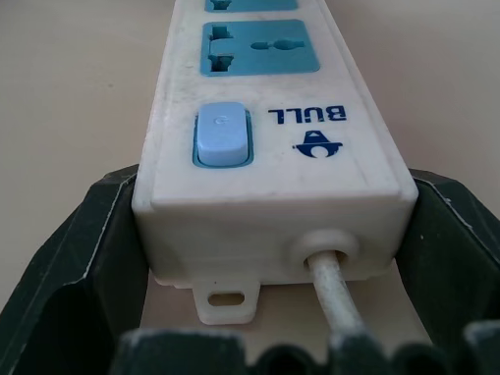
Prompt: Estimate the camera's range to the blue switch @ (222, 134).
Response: 7.9 cm.

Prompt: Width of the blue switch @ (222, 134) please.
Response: 1.0 cm.

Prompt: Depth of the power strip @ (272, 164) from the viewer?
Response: 7.7 cm.

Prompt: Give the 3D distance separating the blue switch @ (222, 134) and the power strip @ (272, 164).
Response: 1.2 cm.

